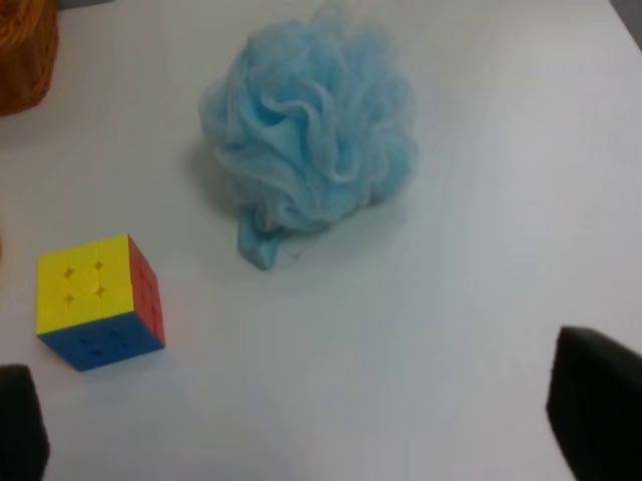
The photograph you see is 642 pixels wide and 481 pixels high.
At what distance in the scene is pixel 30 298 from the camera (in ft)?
1.14

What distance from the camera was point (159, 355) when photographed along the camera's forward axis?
1.057 feet

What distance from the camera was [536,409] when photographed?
30.0 cm

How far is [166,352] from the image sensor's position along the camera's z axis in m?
0.32

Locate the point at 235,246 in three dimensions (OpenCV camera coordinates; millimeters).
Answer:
(-53, 1, 353)

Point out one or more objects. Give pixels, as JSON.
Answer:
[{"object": "puzzle cube", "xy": [95, 302]}]

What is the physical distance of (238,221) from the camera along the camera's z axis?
1.181ft

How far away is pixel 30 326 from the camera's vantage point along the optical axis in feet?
1.11

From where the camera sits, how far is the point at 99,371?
320 mm

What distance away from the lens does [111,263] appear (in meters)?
0.30
